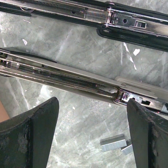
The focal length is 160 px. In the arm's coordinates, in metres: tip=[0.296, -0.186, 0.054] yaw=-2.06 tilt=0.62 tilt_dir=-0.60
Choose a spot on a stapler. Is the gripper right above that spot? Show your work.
Stapler: pixel (65, 75)
Going straight down, the gripper lands at: (91, 91)
Gap right in the image: about -0.029 m
Gap up in the image: about 0.018 m
Image right, in the arm's axes = (cos(yaw), sin(yaw)) = (cos(-2.06), sin(-2.06)) = (-0.470, -0.883)
Image up, in the arm's axes = (-sin(yaw), cos(yaw)) = (0.883, -0.470)
Move = gap right * image right + gap up * image up = -0.029 * (-0.470, -0.883) + 0.018 * (0.883, -0.470) = (0.030, 0.017) m
Goal = tip + move = (0.296, -0.186) + (0.030, 0.017) = (0.326, -0.169) m
Distance to move = sqrt(0.030^2 + 0.017^2) = 0.034 m
Lined up (within 0.02 m)? 0.034 >= 0.02, so no
